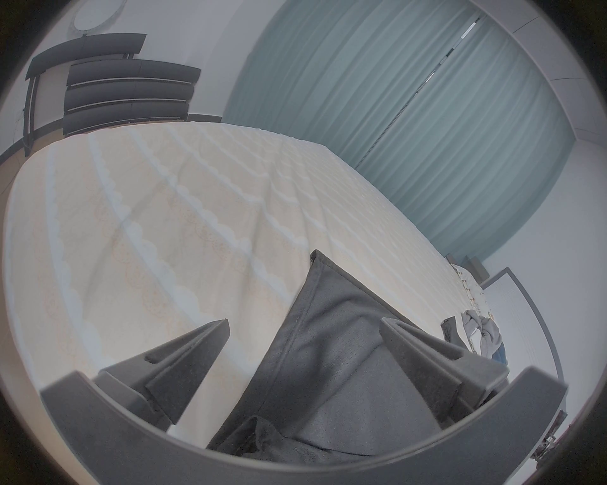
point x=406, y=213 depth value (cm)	134.1
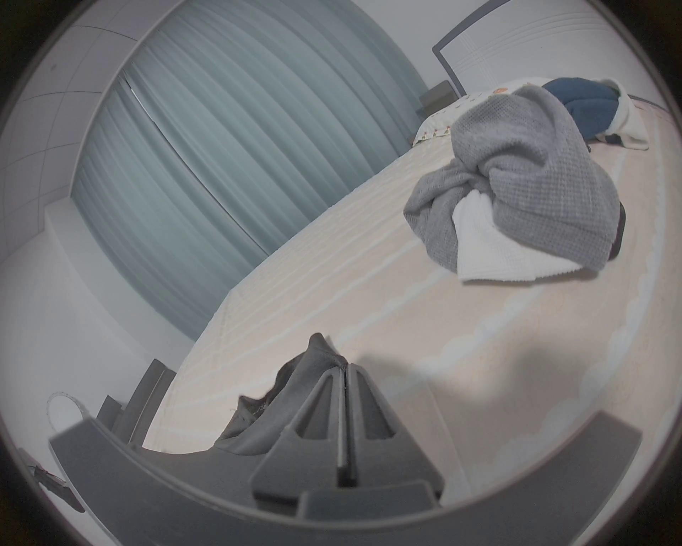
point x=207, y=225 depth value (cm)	118.2
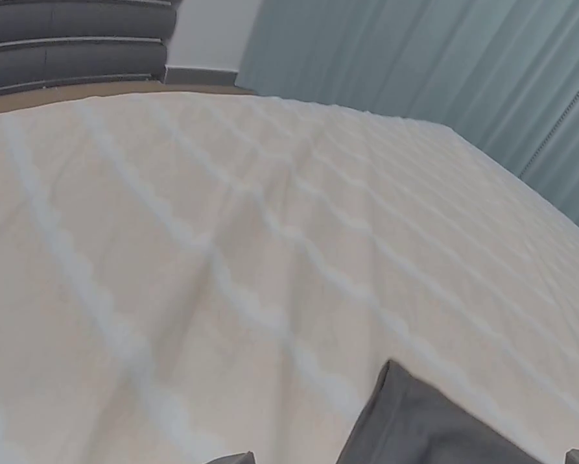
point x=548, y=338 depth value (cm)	25.8
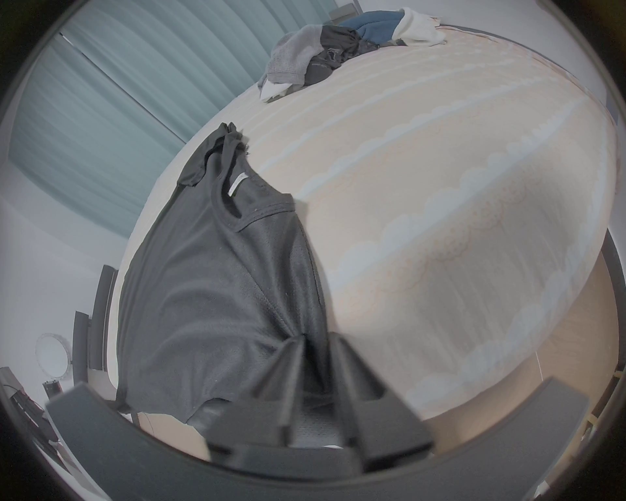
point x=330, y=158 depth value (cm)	13.6
